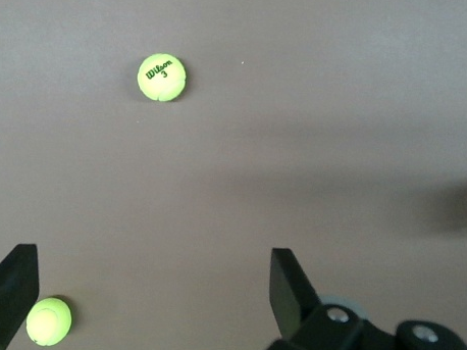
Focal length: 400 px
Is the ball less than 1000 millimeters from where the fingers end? yes
